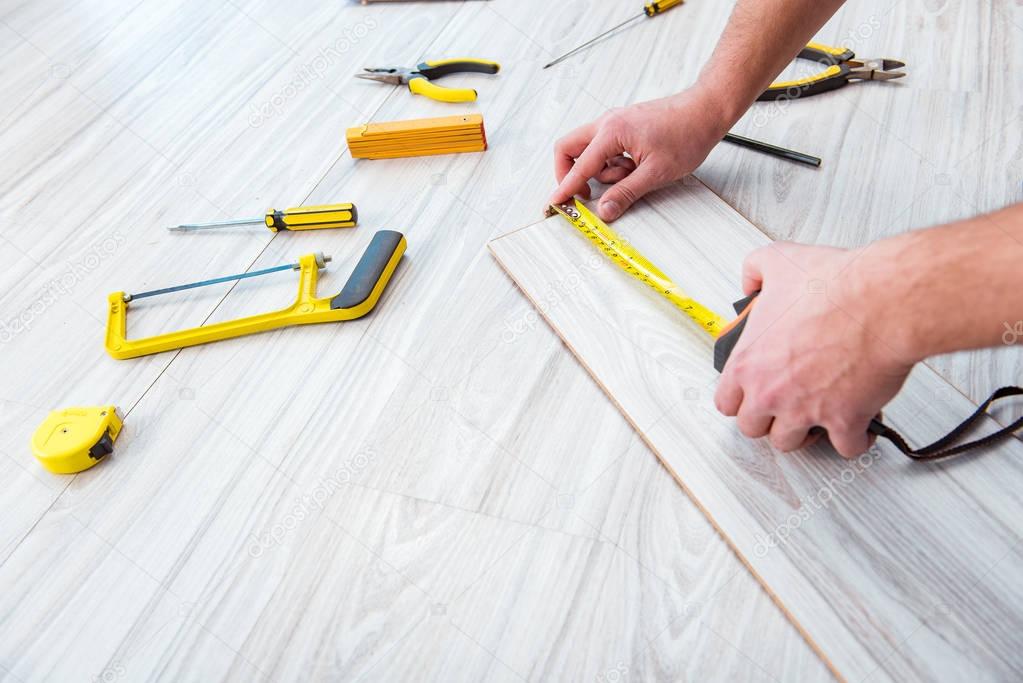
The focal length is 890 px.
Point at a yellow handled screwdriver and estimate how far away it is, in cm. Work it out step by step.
Location: (290, 218)
Edge pixels: (167, 228), (357, 214)
Apparent span = sqrt((357 - 167)**2 + (228 - 214)**2) = 191 px
Actual span ~ 19.2 cm
Distance = focal length * actual span / apparent span = 890 * 19.2 / 191 = 89.5 cm
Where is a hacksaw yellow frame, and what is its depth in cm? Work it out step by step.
Location: (287, 316)
Edge pixels: (107, 349), (396, 267)
Apparent span = sqrt((396 - 107)**2 + (349 - 267)**2) = 300 px
Actual span ~ 27.9 cm
Distance = focal length * actual span / apparent span = 890 * 27.9 / 300 = 82.8 cm
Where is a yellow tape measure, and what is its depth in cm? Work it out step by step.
Location: (637, 265)
Edge pixels: (551, 206), (721, 330)
Apparent span = sqrt((721 - 551)**2 + (330 - 206)**2) = 210 px
Actual span ~ 19.1 cm
Distance = focal length * actual span / apparent span = 890 * 19.1 / 210 = 80.9 cm
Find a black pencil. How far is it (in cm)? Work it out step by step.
Location: (771, 149)
Edge pixels: (724, 136), (819, 163)
Apparent span = sqrt((819 - 724)**2 + (163 - 136)**2) = 99 px
Actual span ~ 10.1 cm
Distance = focal length * actual span / apparent span = 890 * 10.1 / 99 = 90.8 cm
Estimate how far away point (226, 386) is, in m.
0.80
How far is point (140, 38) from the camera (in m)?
1.16
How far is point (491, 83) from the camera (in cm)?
103.5
